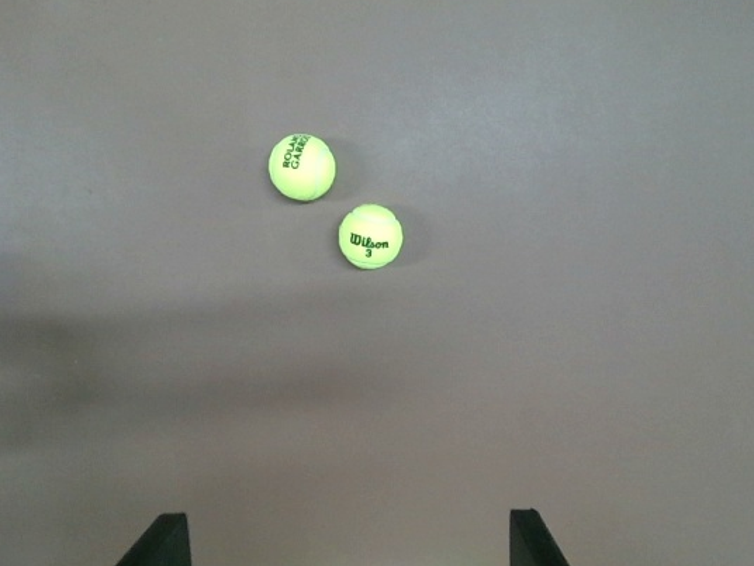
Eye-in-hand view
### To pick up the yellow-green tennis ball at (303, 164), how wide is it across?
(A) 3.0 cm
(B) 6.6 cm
(B) 6.6 cm

